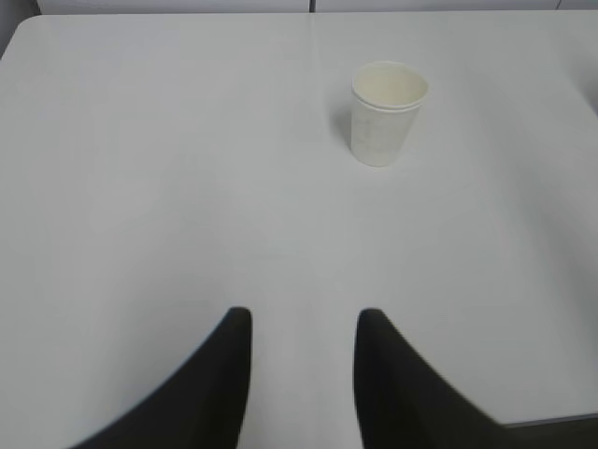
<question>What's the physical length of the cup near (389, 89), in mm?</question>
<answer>about 102 mm</answer>
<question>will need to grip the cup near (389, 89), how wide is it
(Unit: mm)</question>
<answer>about 60 mm</answer>
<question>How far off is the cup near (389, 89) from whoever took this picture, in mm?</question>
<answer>about 457 mm</answer>
